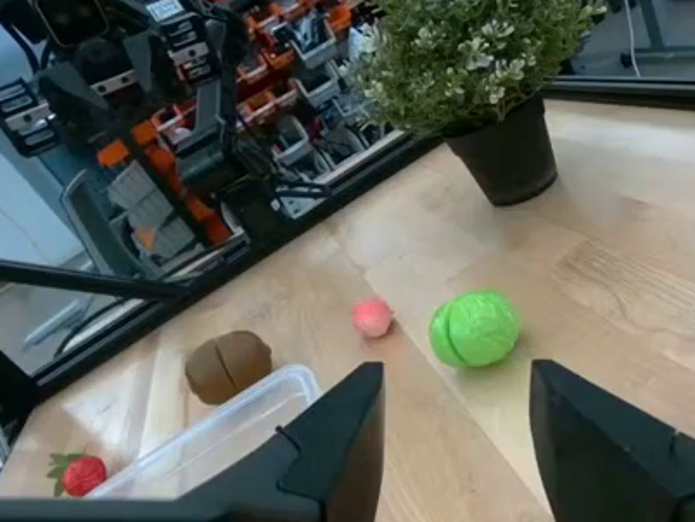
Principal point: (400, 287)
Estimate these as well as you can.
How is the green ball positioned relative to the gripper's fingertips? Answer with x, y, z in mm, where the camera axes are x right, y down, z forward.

(30, 2, 204)

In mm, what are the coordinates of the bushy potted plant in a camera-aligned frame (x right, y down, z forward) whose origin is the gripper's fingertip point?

(38, -188, 267)

